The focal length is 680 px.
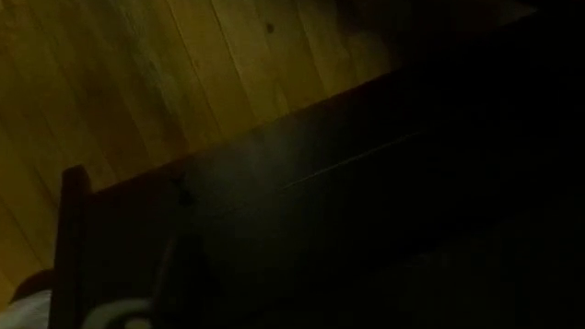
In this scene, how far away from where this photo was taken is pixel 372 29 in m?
1.155

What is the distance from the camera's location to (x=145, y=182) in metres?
1.002

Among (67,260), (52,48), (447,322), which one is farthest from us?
(52,48)

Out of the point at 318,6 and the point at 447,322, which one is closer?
the point at 447,322

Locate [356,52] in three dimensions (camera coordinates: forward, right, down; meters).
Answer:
(1.164, 0.106, -0.189)

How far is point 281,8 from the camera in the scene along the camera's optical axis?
1096mm

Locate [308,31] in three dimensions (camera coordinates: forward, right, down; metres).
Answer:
(1.126, 0.024, -0.218)

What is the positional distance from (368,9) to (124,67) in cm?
41.0

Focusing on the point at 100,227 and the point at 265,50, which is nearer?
the point at 100,227

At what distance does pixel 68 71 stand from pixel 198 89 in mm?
208

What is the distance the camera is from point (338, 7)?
3.685 ft

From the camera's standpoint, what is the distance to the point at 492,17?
1206mm

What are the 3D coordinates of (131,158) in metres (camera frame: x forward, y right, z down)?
(1.131, -0.274, -0.009)

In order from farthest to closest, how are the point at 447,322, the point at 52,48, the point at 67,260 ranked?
1. the point at 52,48
2. the point at 67,260
3. the point at 447,322

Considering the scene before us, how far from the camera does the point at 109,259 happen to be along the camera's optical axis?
840mm

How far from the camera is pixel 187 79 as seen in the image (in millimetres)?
1101

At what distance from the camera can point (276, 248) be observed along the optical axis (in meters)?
0.760

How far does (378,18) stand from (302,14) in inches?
5.21

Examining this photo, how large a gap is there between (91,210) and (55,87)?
8.57 inches

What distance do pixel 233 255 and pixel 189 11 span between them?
1.501 ft

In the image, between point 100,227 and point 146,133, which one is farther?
point 146,133

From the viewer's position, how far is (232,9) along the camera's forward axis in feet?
3.528

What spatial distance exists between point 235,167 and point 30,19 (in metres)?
0.380
